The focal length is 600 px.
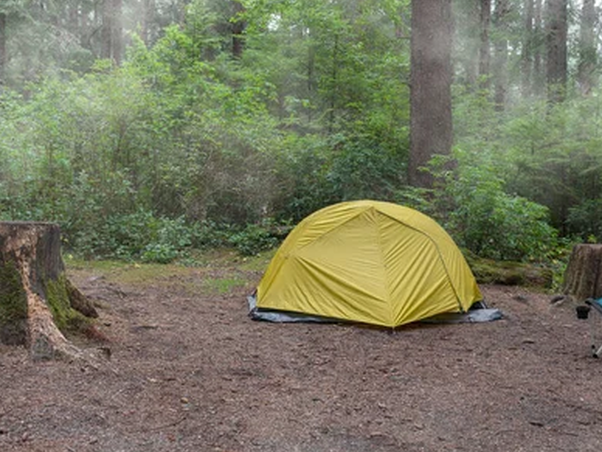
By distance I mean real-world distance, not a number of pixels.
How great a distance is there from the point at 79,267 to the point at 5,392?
4896 mm

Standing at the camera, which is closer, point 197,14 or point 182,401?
point 182,401

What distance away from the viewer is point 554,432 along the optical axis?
3.42 meters

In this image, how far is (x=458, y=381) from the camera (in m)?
4.31

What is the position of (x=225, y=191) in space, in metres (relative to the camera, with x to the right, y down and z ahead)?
(-1.33, -0.61, 10.62)

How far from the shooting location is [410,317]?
583cm

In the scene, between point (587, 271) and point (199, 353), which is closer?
point (199, 353)

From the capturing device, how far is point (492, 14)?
23577 mm

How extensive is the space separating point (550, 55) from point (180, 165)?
9469 millimetres

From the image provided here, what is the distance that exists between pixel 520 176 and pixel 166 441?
9.55 metres

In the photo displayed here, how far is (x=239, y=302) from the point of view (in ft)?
22.4

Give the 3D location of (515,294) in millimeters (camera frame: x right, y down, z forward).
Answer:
(2713, 858, 7459)

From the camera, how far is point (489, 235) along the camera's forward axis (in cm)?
870

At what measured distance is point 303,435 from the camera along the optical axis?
3299mm

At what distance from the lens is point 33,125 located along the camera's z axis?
969cm

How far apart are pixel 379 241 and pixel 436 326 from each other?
1022 millimetres

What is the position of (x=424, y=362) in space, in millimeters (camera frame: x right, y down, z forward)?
(984, 1083, 4765)

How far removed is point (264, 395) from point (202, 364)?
2.38 ft

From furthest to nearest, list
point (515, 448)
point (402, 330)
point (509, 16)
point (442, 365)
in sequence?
1. point (509, 16)
2. point (402, 330)
3. point (442, 365)
4. point (515, 448)

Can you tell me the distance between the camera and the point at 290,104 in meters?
12.9

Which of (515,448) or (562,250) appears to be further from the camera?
(562,250)

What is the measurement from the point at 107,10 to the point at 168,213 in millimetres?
8413

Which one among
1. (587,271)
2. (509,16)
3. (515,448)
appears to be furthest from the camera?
(509,16)
